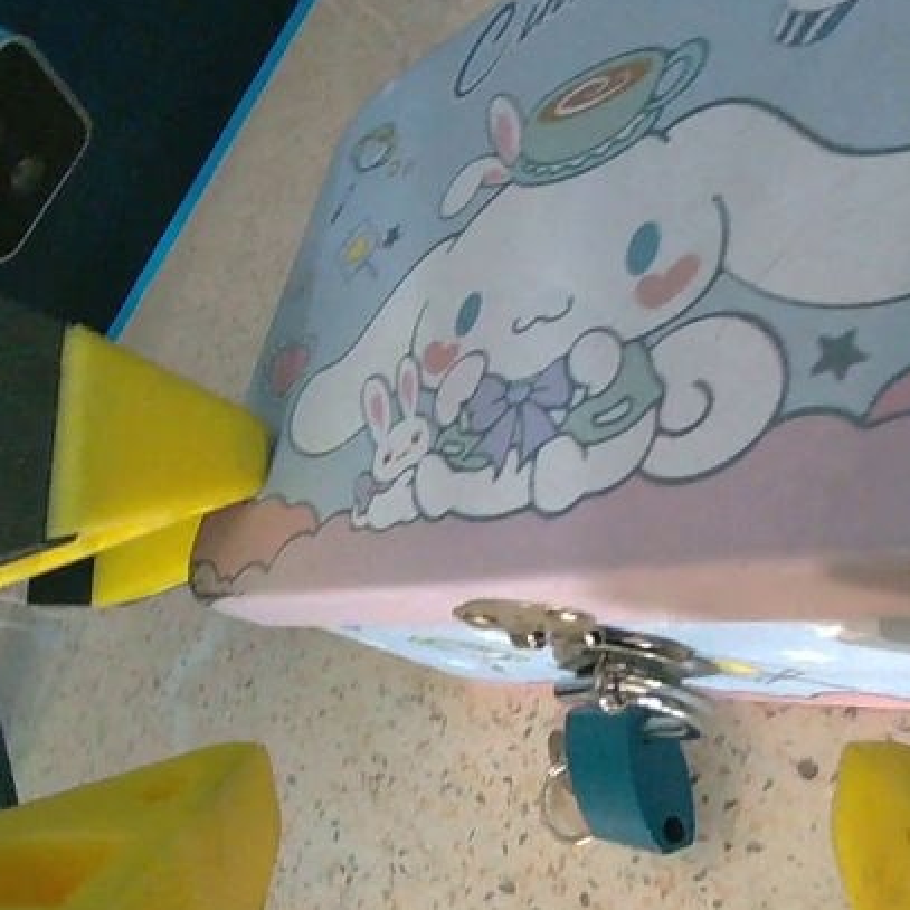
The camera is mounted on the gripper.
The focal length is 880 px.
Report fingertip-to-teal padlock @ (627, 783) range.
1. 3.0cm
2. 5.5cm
2
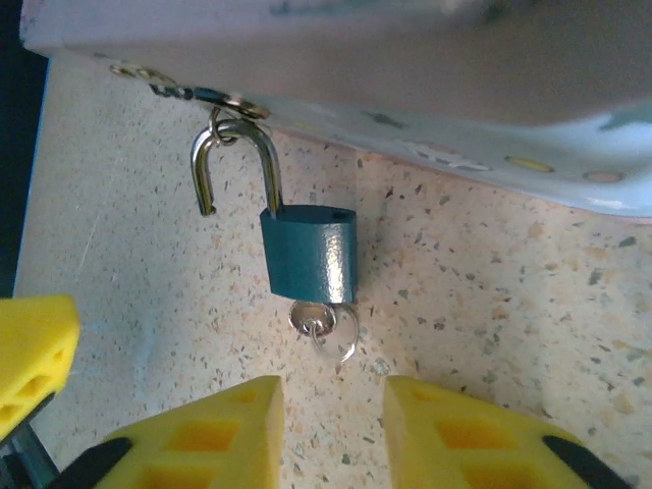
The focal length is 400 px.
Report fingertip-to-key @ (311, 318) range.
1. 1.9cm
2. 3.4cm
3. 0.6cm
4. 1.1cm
2
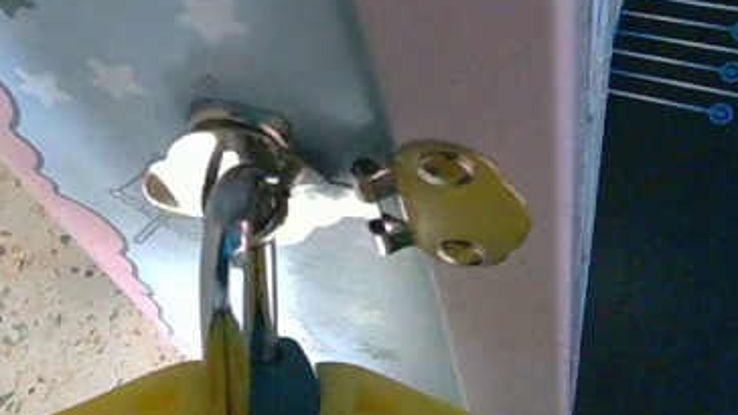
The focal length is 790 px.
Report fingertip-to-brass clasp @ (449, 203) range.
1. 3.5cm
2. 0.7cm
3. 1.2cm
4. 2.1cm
1
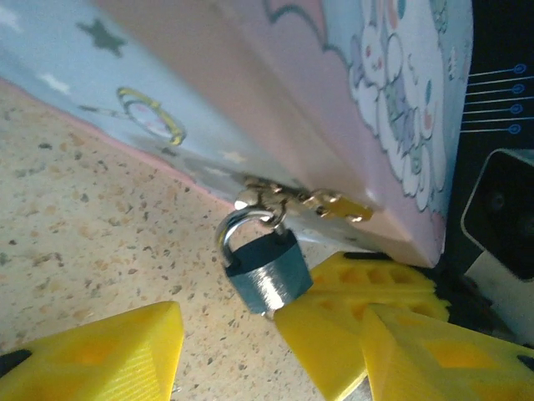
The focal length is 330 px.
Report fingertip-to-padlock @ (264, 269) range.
1.5cm
